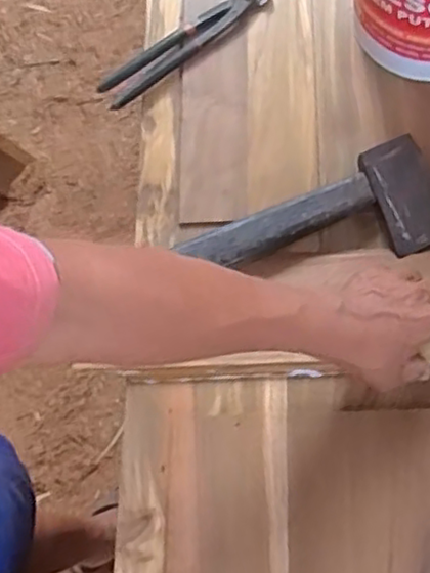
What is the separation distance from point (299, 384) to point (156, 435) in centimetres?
13.9

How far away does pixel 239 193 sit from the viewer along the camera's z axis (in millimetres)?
701

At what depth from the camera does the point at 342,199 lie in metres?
0.653

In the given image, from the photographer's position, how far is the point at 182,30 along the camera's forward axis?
75.0cm

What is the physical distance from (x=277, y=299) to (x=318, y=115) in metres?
0.285

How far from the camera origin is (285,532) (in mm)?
614

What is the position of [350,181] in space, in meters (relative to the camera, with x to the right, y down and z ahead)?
(0.135, -0.104, 0.657)

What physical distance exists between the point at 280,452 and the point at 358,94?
0.378 m

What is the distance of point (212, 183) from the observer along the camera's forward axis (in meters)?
0.713

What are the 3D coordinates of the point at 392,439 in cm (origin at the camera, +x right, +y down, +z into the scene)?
(16.2, 13.6, 61.6)

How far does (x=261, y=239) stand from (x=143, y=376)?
17.0cm

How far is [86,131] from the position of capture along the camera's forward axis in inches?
61.49

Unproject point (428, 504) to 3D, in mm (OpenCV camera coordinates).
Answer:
(187, 188, 596)

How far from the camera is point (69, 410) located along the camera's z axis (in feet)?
4.520

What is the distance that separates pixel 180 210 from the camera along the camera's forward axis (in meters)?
0.711

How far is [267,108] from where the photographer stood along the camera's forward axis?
718mm

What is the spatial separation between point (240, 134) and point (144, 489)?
359mm

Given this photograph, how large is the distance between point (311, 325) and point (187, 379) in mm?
183
